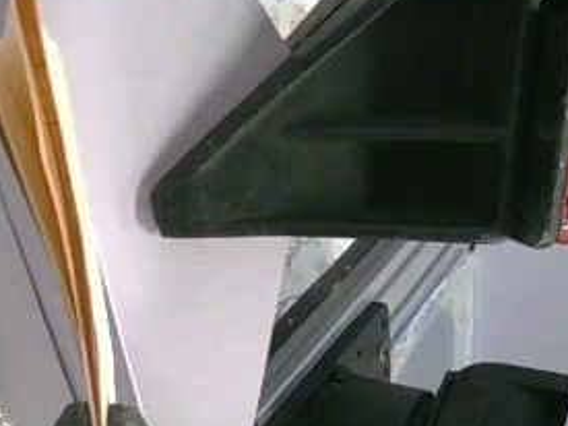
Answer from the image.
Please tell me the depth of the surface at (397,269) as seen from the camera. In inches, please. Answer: 26.5 in
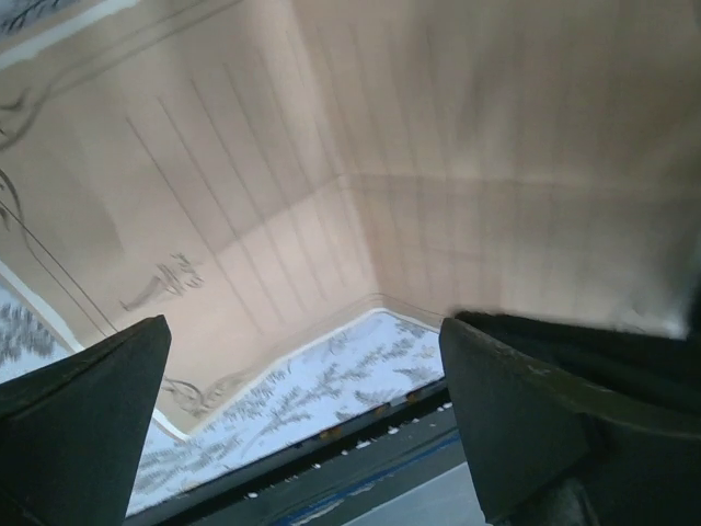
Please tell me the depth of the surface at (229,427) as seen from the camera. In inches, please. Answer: 10.5 in
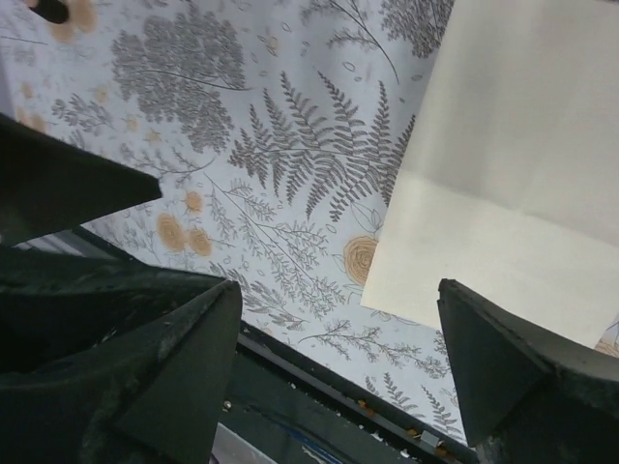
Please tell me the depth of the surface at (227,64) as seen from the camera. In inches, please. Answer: 12.0 in
